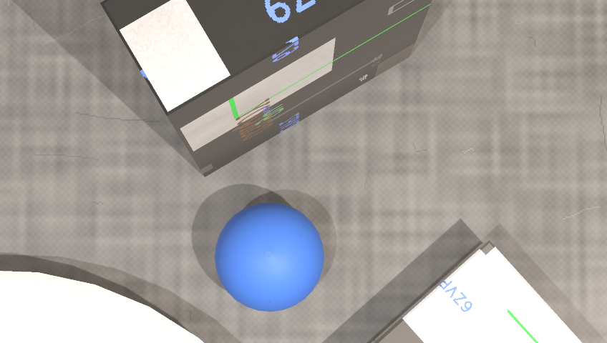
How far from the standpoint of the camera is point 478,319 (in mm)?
566

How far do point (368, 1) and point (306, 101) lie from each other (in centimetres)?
12.5

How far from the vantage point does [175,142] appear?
601mm

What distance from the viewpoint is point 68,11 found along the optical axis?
60.7cm

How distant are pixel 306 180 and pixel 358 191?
2.0cm

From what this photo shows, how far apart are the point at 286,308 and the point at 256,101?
0.106m

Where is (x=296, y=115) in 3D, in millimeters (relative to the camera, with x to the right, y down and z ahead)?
(-2, -21, 580)

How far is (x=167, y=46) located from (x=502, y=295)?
191mm

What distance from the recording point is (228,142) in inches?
21.52

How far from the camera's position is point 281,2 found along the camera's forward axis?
0.432 meters

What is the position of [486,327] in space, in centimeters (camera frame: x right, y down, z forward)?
(6.5, 5.6, 56.6)

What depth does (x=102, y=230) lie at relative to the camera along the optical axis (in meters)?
0.598

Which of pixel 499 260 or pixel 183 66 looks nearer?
pixel 183 66

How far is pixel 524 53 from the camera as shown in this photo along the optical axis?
605 mm

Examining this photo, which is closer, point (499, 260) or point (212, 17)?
point (212, 17)

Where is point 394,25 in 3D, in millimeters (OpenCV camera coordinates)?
(29, -47, 506)

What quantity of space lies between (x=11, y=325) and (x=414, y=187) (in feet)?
0.518

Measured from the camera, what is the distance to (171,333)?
1.870 ft

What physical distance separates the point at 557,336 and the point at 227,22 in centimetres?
20.0

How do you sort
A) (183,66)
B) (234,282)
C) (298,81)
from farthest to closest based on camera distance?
(234,282)
(298,81)
(183,66)

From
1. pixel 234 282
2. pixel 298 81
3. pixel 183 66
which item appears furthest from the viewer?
pixel 234 282

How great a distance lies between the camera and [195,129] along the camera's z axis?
47.9 cm
